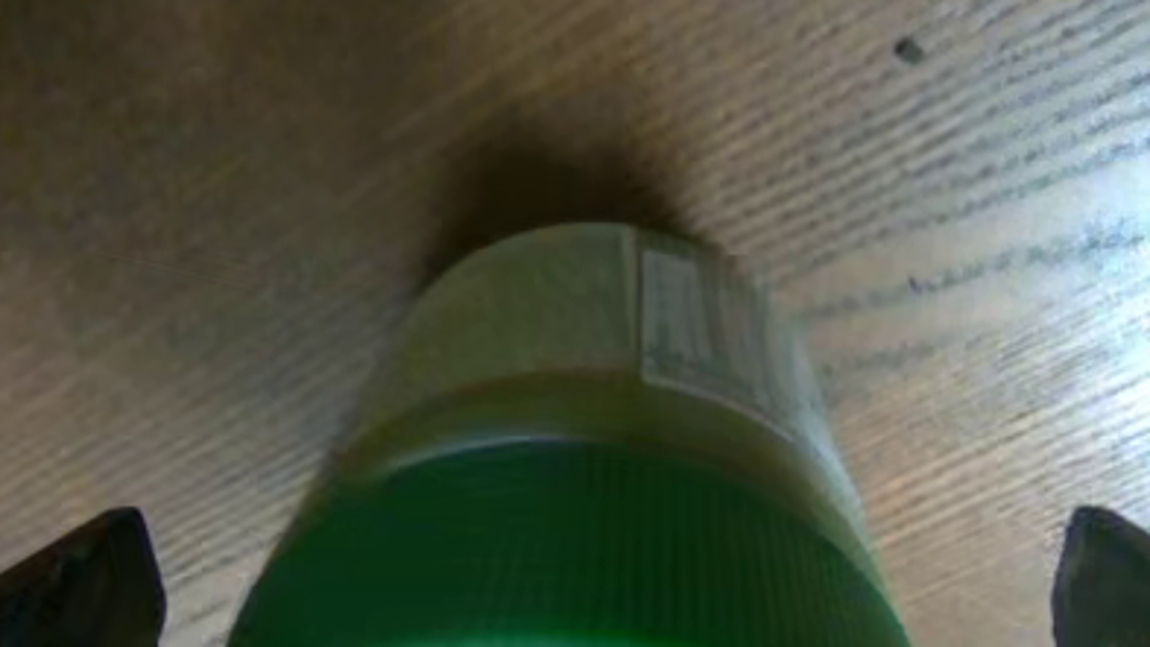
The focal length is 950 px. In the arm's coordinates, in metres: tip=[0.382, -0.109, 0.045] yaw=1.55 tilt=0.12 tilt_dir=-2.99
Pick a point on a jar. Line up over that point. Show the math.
Jar: pixel (595, 478)
Where the gripper would land: (623, 332)
Offset right in the image ≈ -0.001 m
Offset up in the image ≈ 0.017 m (as if seen from straight overhead; perspective puts the point's pixel below the landing spot)
Image right, in the arm's axes = (cos(yaw), sin(yaw)) = (cos(1.55), sin(1.55)) = (0.021, 1.000)
Image up, in the arm's axes = (-sin(yaw), cos(yaw)) = (-1.000, 0.021)
Move = offset right × image right + offset up × image up = -0.001 × (0.021, 1.000) + 0.017 × (-1.000, 0.021) = (-0.017, -0.001) m
Target = tip + move = (0.382, -0.109) + (-0.017, -0.001) = (0.365, -0.110) m
Length of the move = √((-0.017)² + (-0.001)²) = 0.017 m
Already lined up (within 0.02 m)? 0.017 < 0.02, so yes
